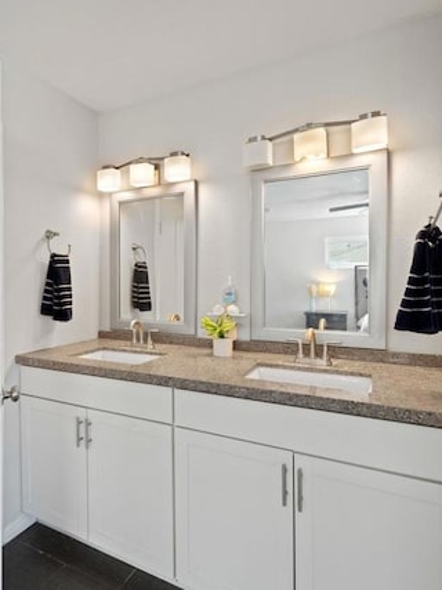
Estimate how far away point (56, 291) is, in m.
2.105
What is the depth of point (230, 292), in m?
2.063
